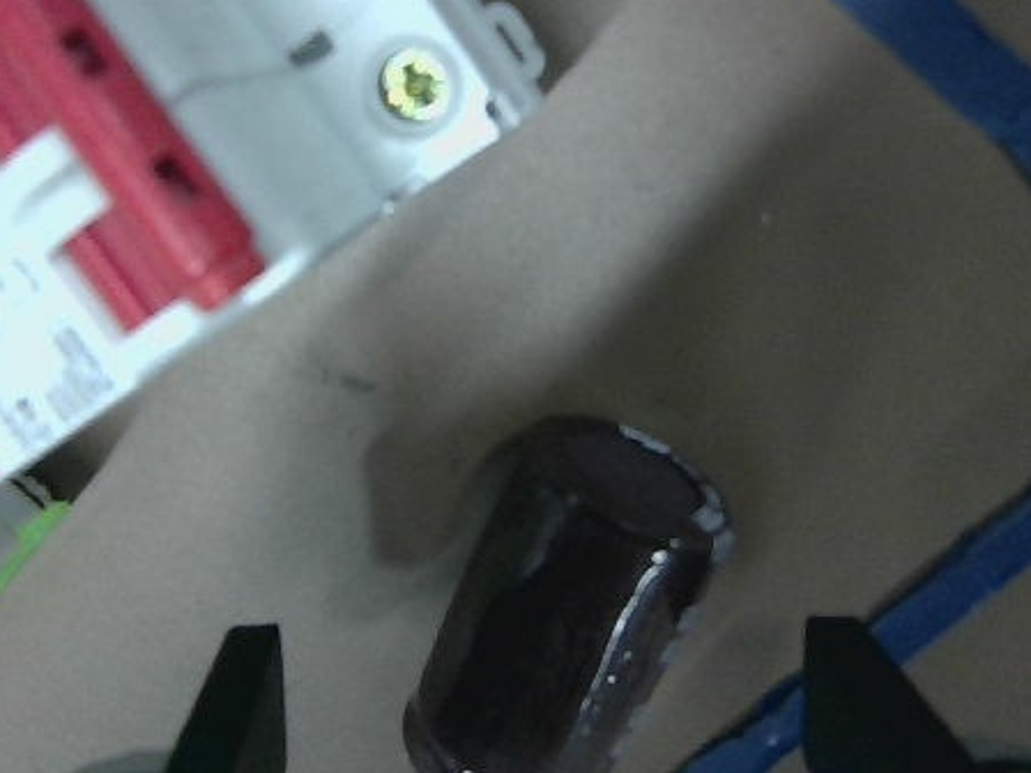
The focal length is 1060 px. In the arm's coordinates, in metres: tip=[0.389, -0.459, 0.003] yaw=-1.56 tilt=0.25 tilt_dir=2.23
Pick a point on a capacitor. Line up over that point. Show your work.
Capacitor: at (564, 626)
Spot straight below the gripper: (537, 664)
Error right in the picture: about 0.006 m
Error up in the picture: about 0.021 m
Picture right, in the arm's axes = (cos(yaw), sin(yaw)) = (cos(-1.56), sin(-1.56)) = (0.011, -1.000)
Picture up, in the arm's axes = (-sin(yaw), cos(yaw)) = (1.000, 0.011)
Move = error right * picture right + error up * picture up = 0.006 * (0.011, -1.000) + 0.021 * (1.000, 0.011) = (0.021, -0.006) m
Goal = tip + move = (0.389, -0.459) + (0.021, -0.006) = (0.410, -0.465) m
Distance to move = sqrt(0.021^2 + (-0.006)^2) = 0.022 m
Lined up already (within 0.02 m)? 0.022 >= 0.02, so no
